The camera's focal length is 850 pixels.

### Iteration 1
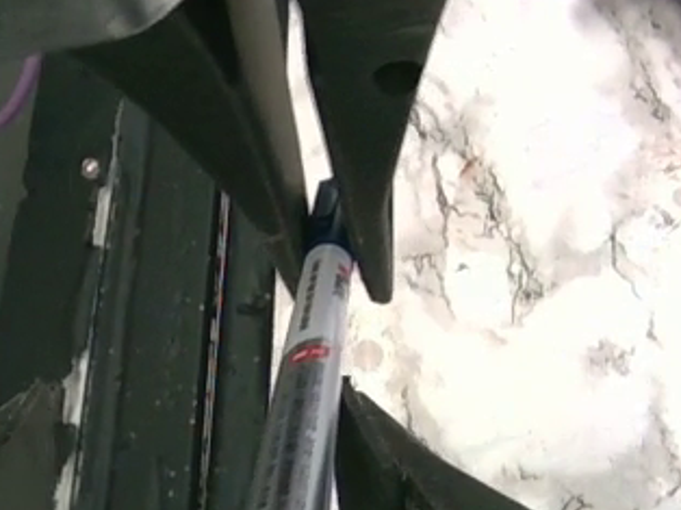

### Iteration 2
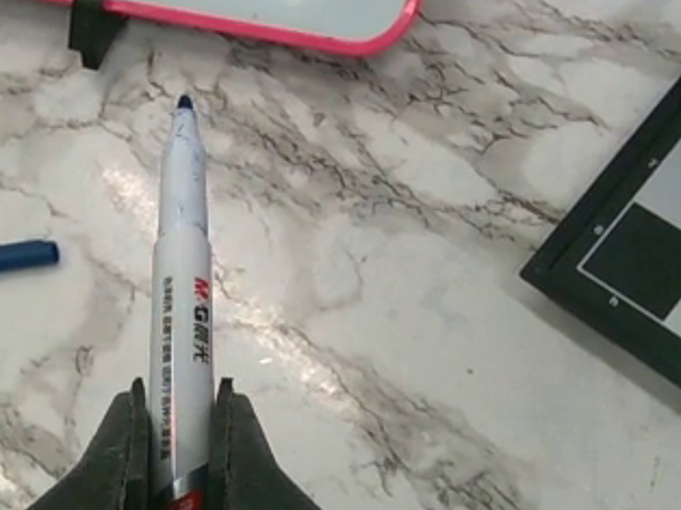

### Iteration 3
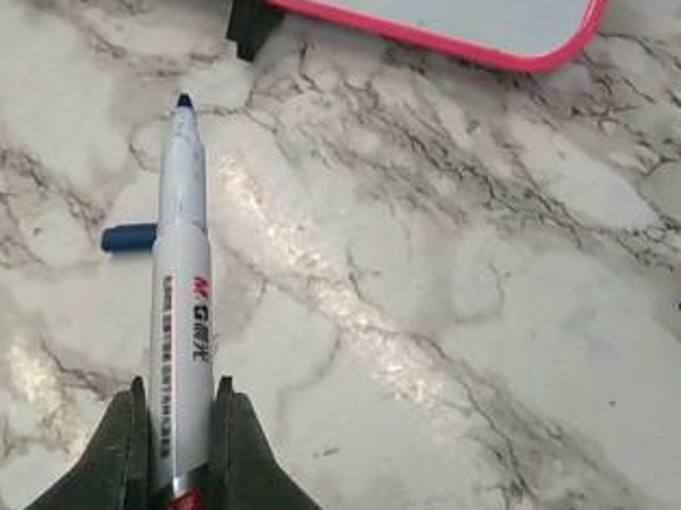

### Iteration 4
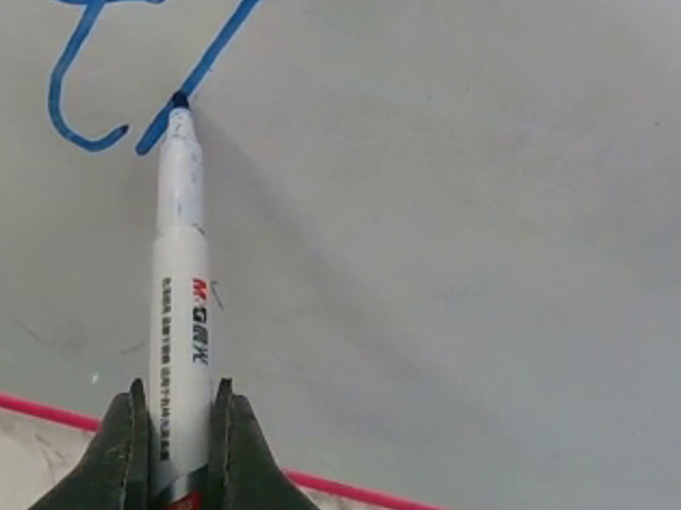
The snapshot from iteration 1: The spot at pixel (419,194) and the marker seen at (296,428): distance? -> 29.0 cm.
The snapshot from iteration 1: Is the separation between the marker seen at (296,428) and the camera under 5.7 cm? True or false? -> False.
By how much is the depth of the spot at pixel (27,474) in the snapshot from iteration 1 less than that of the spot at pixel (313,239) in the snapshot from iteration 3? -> 26.3 cm.
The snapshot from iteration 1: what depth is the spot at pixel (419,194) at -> 39.9 cm.
